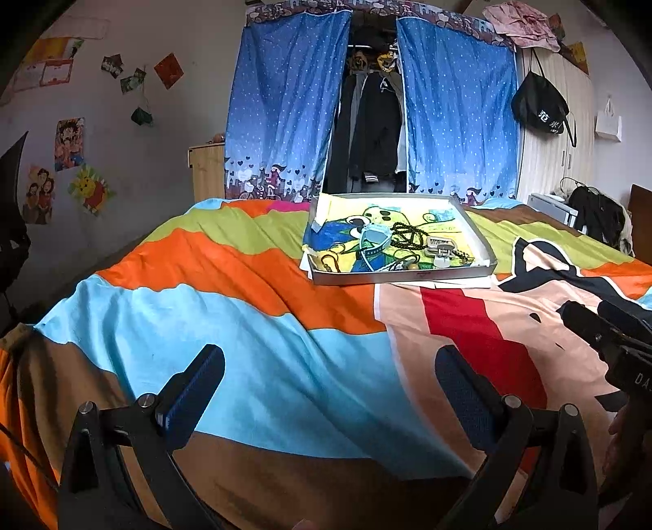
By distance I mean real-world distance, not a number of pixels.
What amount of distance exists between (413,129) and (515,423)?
1.297 meters

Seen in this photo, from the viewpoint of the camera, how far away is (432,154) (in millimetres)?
1084

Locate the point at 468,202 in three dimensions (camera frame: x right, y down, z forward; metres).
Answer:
(0.735, -0.378, 1.123)

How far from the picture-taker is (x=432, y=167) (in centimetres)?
111.4

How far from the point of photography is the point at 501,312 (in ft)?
1.144

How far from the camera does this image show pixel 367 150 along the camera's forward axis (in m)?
1.161

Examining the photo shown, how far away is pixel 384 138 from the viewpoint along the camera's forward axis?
1155 mm

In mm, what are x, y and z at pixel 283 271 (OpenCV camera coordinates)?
(-73, -5, 417)

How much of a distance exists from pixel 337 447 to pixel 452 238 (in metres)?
0.470

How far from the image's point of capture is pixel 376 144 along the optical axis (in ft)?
3.797

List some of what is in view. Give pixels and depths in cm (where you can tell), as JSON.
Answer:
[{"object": "dark bead necklace", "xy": [407, 235]}, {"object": "black bag", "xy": [538, 102]}, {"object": "colourful bedspread", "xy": [228, 261], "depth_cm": 42.8}, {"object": "pale blue watch", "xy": [375, 239], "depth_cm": 46.6}, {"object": "shallow white tray", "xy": [483, 245], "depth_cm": 44.3}]

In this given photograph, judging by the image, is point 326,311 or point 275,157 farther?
point 275,157

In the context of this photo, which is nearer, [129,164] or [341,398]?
[341,398]

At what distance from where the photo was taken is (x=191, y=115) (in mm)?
1932

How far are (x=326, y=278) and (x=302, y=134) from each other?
1.039 m

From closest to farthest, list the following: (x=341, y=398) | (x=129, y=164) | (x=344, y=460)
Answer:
(x=344, y=460)
(x=341, y=398)
(x=129, y=164)

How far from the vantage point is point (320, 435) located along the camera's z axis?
176 mm

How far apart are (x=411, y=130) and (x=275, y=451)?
1.306 m
